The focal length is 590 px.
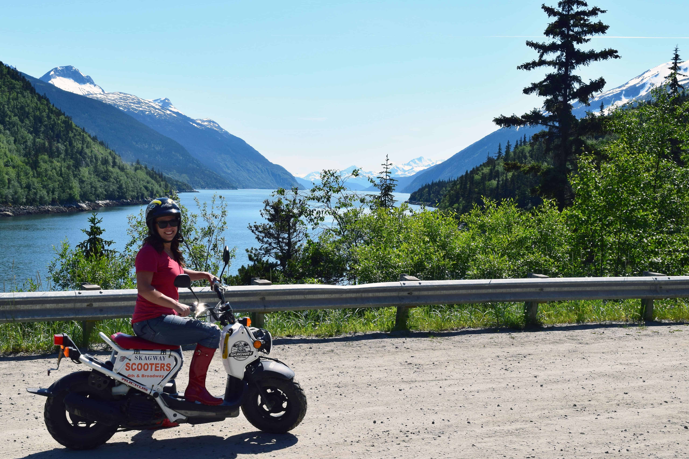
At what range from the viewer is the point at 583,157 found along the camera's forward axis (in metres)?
18.6

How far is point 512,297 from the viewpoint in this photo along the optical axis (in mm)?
8585

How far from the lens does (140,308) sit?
4367mm

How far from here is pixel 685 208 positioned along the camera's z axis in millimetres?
18249

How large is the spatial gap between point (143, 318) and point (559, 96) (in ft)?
105

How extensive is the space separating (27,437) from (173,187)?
2547 cm

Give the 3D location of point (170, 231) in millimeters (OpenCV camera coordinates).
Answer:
(-1285, 16, 4372)

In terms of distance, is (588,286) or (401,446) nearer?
(401,446)

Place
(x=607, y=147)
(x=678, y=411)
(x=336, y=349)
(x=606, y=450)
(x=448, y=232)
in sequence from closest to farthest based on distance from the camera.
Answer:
(x=606, y=450) → (x=678, y=411) → (x=336, y=349) → (x=448, y=232) → (x=607, y=147)

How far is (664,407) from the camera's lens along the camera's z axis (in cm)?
513

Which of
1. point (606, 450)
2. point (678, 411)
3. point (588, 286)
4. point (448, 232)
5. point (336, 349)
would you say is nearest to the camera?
point (606, 450)

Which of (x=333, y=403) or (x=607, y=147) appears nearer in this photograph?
(x=333, y=403)

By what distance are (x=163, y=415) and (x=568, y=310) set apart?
693 cm

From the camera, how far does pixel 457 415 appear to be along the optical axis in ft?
16.3

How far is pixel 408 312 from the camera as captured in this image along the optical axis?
8362 mm

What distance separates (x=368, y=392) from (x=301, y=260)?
12.2 meters

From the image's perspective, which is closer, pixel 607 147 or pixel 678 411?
pixel 678 411

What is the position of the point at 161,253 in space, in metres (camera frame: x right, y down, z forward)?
(-1.34, 0.18, 4.35)

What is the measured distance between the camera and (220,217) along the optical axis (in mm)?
23766

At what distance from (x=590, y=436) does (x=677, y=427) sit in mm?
813

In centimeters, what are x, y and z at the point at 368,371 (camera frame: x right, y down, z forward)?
(26, 153, 627)

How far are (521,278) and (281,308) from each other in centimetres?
369

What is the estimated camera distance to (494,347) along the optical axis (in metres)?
7.35
